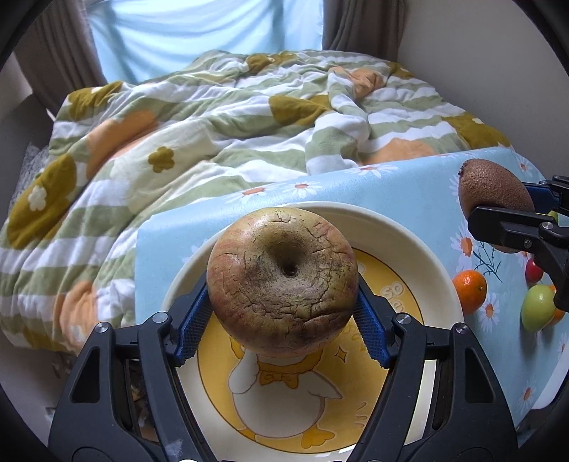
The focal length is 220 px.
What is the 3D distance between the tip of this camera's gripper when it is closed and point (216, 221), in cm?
8.6

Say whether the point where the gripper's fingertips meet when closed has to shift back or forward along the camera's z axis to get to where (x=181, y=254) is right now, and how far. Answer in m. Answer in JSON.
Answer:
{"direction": "forward", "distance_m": 0.039}

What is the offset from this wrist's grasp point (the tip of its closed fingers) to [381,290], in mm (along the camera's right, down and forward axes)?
(72, 19, 12)

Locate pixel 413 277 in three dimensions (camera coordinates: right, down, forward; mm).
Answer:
(95, 44, 135)

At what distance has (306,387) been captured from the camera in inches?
4.38

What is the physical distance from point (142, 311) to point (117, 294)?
0.838ft

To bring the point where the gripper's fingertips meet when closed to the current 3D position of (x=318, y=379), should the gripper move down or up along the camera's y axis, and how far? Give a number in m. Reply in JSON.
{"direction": "down", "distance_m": 0.072}

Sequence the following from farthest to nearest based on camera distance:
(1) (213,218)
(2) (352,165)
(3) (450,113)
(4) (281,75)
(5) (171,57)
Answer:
(5) (171,57) > (4) (281,75) > (3) (450,113) > (2) (352,165) > (1) (213,218)

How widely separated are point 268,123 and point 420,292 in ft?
1.648

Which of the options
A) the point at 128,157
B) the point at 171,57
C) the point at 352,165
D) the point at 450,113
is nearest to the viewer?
the point at 352,165

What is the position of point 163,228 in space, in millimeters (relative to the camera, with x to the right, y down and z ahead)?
(-113, 10, 185)

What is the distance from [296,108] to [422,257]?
0.496 meters

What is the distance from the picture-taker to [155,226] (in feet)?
0.613

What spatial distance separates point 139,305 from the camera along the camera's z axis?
0.144 m

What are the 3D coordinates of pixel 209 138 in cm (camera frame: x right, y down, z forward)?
(-17.7, -19.1, 48.3)

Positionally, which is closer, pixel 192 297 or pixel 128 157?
pixel 192 297

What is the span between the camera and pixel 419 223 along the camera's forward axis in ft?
0.586

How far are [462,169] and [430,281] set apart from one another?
0.079m

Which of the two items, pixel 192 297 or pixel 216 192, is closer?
pixel 192 297

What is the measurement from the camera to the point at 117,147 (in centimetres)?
46.9

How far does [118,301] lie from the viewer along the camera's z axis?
29.7 cm

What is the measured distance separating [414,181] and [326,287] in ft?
0.619

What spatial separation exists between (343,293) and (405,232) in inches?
3.29

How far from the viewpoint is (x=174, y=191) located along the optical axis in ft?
1.439

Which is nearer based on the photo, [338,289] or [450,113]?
[338,289]

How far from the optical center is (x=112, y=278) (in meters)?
0.319

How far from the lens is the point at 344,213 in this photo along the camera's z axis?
0.480ft
